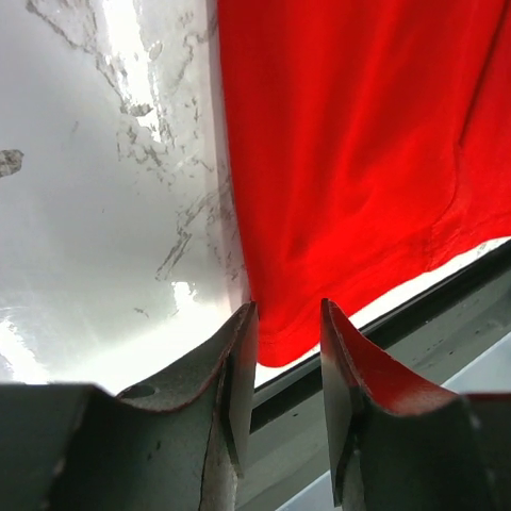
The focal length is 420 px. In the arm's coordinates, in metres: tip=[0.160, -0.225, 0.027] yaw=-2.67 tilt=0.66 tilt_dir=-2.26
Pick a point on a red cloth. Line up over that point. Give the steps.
Red cloth: pixel (399, 128)
Spot straight below the gripper: (261, 284)
Offset right in the image: about 0.065 m
Offset up in the image: about 0.048 m
Image right, in the arm's axes = (cos(yaw), sin(yaw)) = (cos(-2.67), sin(-2.67)) = (-0.891, -0.454)
Image up, in the arm's axes = (-sin(yaw), cos(yaw)) = (0.454, -0.891)
Move = offset right * image right + offset up * image up = 0.065 * (-0.891, -0.454) + 0.048 * (0.454, -0.891) = (-0.036, -0.072) m
New position = tip + move = (0.160, -0.225) + (-0.036, -0.072) = (0.124, -0.297) m
Distance to move = sqrt((-0.036)^2 + (-0.072)^2) = 0.080 m
Already lined up (within 0.02 m)? 0.080 >= 0.02, so no
